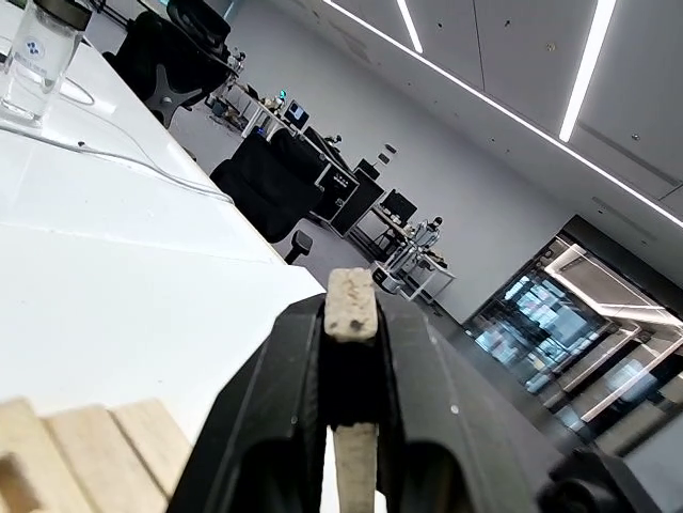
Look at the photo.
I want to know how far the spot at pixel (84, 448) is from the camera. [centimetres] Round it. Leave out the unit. 20
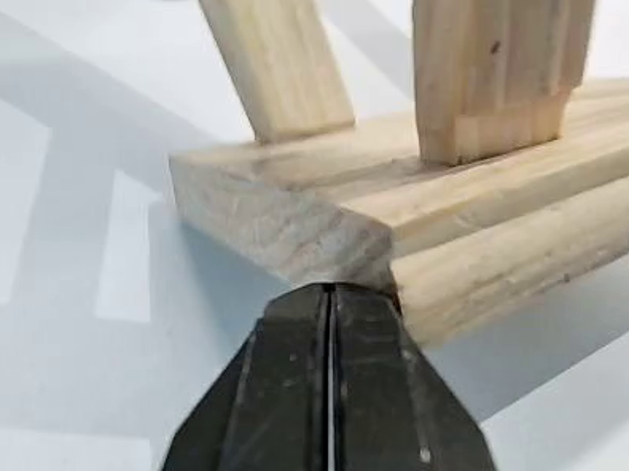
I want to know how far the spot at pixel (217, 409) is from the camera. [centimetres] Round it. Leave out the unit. 6
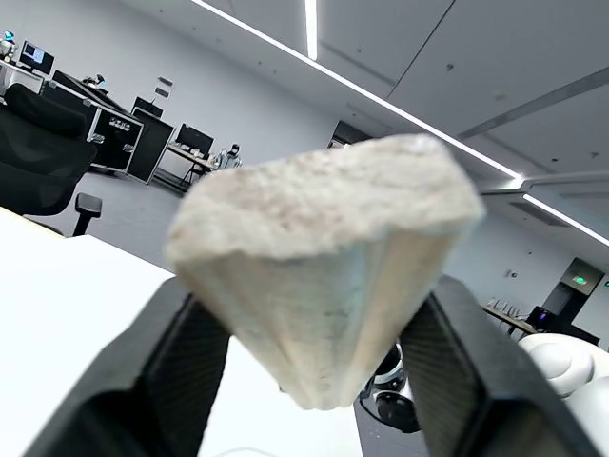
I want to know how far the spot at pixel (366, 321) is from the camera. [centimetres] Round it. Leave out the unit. 7
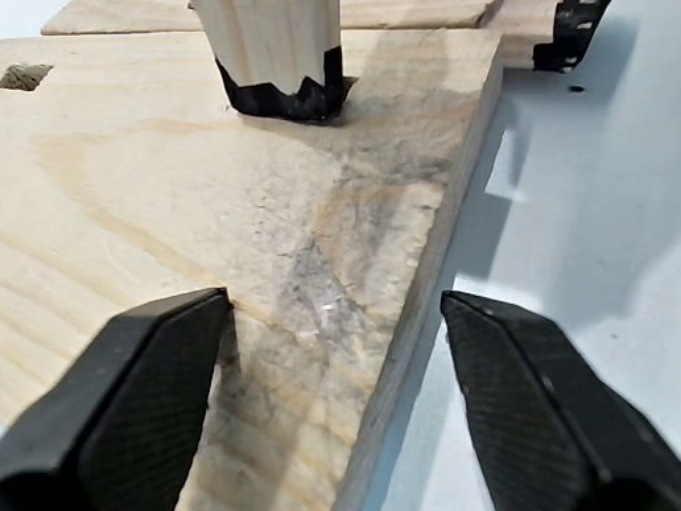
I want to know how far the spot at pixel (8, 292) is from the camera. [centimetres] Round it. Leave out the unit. 12
